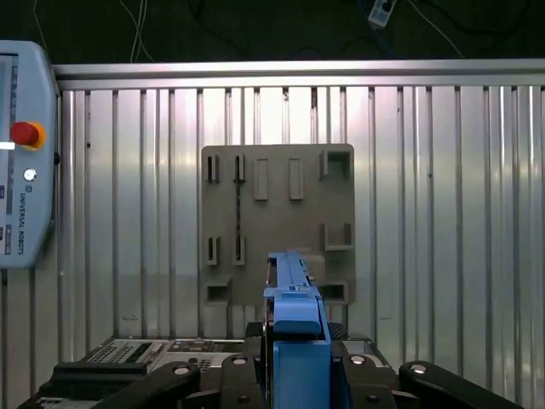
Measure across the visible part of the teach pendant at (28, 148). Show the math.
Actual size ≈ 29.4 cm
Opposite edges: (28, 42), (28, 267)
Apparent size = 267 - 42 = 225 px
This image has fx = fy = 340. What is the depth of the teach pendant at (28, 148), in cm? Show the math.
Distance from the camera = focal length · actual size / apparent size = 340 · 29.4 / 225 = 44.4 cm
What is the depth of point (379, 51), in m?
1.302
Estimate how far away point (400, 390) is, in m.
0.106
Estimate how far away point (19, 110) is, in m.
0.433
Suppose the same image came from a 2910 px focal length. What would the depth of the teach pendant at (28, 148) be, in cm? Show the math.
Distance from the camera = focal length · actual size / apparent size = 2910 · 29.4 / 225 = 380.2 cm
